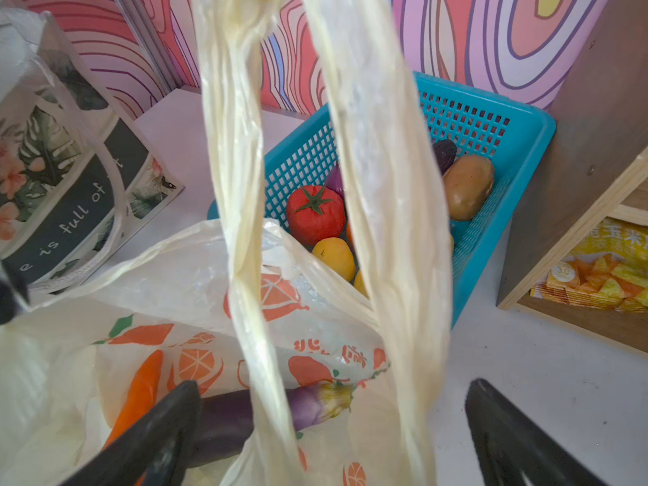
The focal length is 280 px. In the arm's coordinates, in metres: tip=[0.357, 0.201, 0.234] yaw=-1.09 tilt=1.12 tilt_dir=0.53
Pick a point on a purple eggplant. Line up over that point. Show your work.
Purple eggplant: pixel (316, 401)
Where the gripper would land: (351, 438)
Gap right in the image ≈ -0.027 m
Gap up in the image ≈ 0.022 m
Image right, in the arm's axes = (cos(yaw), sin(yaw)) = (cos(-1.09), sin(-1.09)) = (0.462, -0.887)
Image up, in the arm's axes = (-sin(yaw), cos(yaw)) = (0.887, 0.462)
Move = gap right × image right + gap up × image up = -0.027 × (0.462, -0.887) + 0.022 × (0.887, 0.462) = (0.007, 0.034) m
Target = tip + move = (0.357, 0.201) + (0.007, 0.034) = (0.364, 0.235) m
Length of the move = √(0.007² + 0.034²) = 0.035 m
Lined up before moving (within 0.02 m)? 0.035 ≥ 0.02, so no
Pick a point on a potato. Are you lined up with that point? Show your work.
Potato: pixel (469, 176)
Where the gripper would land: (351, 438)
Gap right in the image ≈ 0.164 m
Gap up in the image ≈ 0.254 m
Image right, in the arm's axes = (cos(yaw), sin(yaw)) = (cos(-1.09), sin(-1.09)) = (0.462, -0.887)
Image up, in the arm's axes = (-sin(yaw), cos(yaw)) = (0.887, 0.462)
Move = gap right × image right + gap up × image up = 0.164 × (0.462, -0.887) + 0.254 × (0.887, 0.462) = (0.301, -0.028) m
Target = tip + move = (0.357, 0.201) + (0.301, -0.028) = (0.658, 0.173) m
Length of the move = √(0.301² + (-0.028)²) = 0.302 m
Lined up (within 0.02 m)? 0.302 ≥ 0.02, so no
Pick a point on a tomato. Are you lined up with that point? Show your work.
Tomato: pixel (316, 211)
Where the gripper would land: (351, 438)
Gap right in the image ≈ -0.030 m
Gap up in the image ≈ 0.210 m
Image right, in the arm's axes = (cos(yaw), sin(yaw)) = (cos(-1.09), sin(-1.09)) = (0.462, -0.887)
Image up, in the arm's axes = (-sin(yaw), cos(yaw)) = (0.887, 0.462)
Move = gap right × image right + gap up × image up = -0.030 × (0.462, -0.887) + 0.210 × (0.887, 0.462) = (0.172, 0.124) m
Target = tip + move = (0.357, 0.201) + (0.172, 0.124) = (0.529, 0.325) m
Length of the move = √(0.172² + 0.124²) = 0.212 m
Lined up (within 0.02 m)? 0.212 ≥ 0.02, so no
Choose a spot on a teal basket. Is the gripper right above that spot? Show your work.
Teal basket: pixel (496, 127)
Where the gripper would land: (351, 438)
Gap right in the image ≈ 0.213 m
Gap up in the image ≈ 0.317 m
Image right, in the arm's axes = (cos(yaw), sin(yaw)) = (cos(-1.09), sin(-1.09)) = (0.462, -0.887)
Image up, in the arm's axes = (-sin(yaw), cos(yaw)) = (0.887, 0.462)
Move = gap right × image right + gap up × image up = 0.213 × (0.462, -0.887) + 0.317 × (0.887, 0.462) = (0.380, -0.042) m
Target = tip + move = (0.357, 0.201) + (0.380, -0.042) = (0.737, 0.159) m
Length of the move = √(0.380² + (-0.042)²) = 0.382 m
Lined up (within 0.02 m)? 0.382 ≥ 0.02, so no
